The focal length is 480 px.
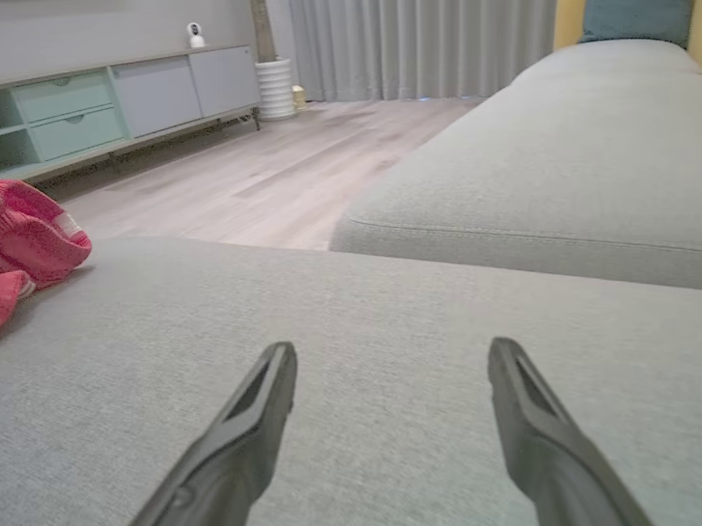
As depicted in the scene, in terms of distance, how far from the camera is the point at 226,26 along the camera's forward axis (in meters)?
3.346

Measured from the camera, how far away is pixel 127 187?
2.237m

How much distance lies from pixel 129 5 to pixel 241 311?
301.1cm

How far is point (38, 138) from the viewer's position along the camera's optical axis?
6.702 ft

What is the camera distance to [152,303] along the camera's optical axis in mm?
332

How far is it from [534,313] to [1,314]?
332 millimetres

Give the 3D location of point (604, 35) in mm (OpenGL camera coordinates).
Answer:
(1157, 1038, -2190)

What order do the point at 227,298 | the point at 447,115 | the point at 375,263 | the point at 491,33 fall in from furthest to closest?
the point at 491,33 > the point at 447,115 > the point at 375,263 > the point at 227,298

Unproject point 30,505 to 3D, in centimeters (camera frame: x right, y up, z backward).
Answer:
(-12.7, -9.5, -18.3)

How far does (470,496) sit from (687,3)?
2.654 meters

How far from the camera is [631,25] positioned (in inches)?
83.85

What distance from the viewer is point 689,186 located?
1.515 ft

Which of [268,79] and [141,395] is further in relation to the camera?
[268,79]

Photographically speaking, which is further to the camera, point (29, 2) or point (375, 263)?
point (29, 2)

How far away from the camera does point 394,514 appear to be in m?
0.151

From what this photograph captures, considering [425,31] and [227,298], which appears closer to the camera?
[227,298]

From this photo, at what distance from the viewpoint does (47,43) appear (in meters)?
2.372

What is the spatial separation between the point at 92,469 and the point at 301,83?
4209mm

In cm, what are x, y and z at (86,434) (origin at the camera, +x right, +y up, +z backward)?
(-12.0, -7.8, -21.5)

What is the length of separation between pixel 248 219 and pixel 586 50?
4.687 feet

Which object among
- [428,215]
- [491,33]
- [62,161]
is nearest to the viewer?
[428,215]

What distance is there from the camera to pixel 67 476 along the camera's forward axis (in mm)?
194

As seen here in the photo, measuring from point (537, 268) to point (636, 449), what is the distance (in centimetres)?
32.1
